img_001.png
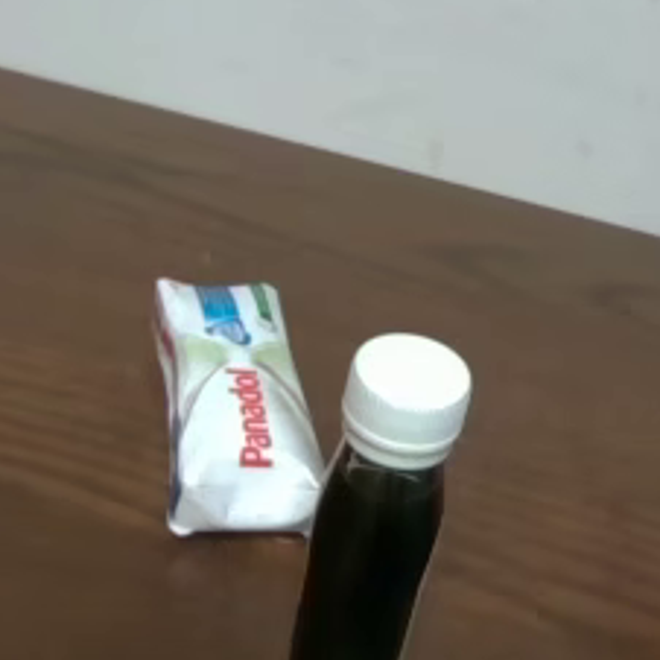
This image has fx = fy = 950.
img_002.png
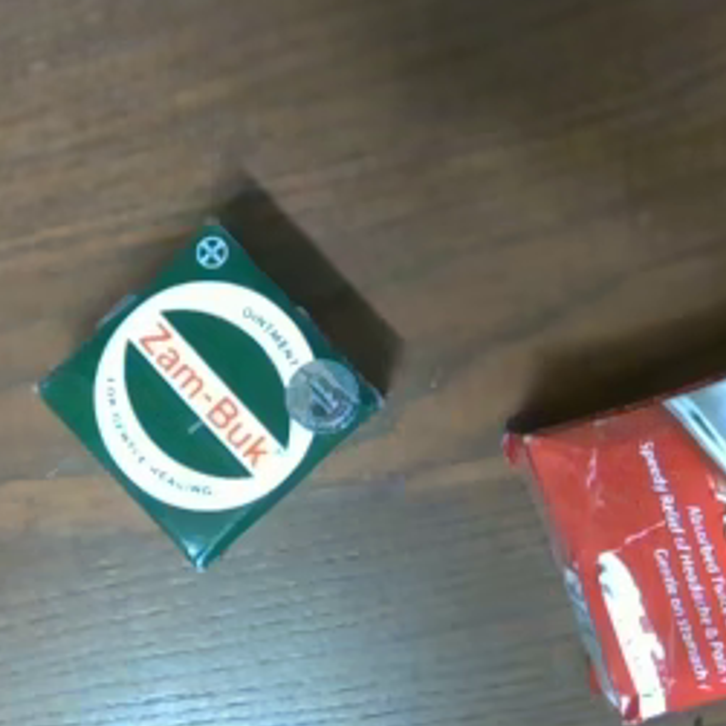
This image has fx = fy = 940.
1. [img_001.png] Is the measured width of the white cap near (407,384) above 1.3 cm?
yes
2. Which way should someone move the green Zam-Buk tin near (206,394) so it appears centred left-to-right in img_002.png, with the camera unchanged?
right
